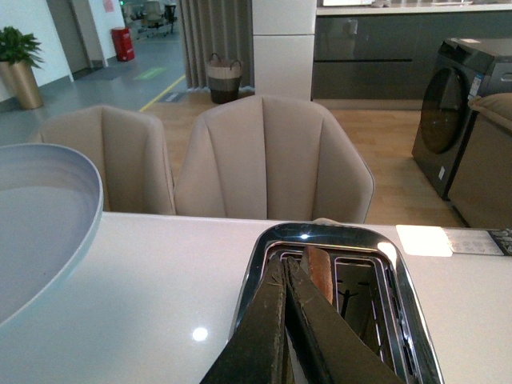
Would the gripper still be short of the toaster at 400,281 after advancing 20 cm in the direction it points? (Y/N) N.
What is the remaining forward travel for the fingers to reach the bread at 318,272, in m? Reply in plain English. Depth-wise, along the approach, the bread at 318,272 lies in front of the fingers by 0.100 m.
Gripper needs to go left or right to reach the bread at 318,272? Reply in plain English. For alignment with the bread at 318,272, the direction of travel is right.
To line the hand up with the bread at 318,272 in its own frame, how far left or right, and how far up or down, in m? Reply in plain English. Aligning the claw with the bread at 318,272 in the end effector's frame takes 0.038 m to the right and 0.098 m down.
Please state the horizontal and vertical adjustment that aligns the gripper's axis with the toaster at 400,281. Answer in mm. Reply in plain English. Aligning the claw with the toaster at 400,281 in the gripper's frame takes 122 mm to the right and 141 mm down.
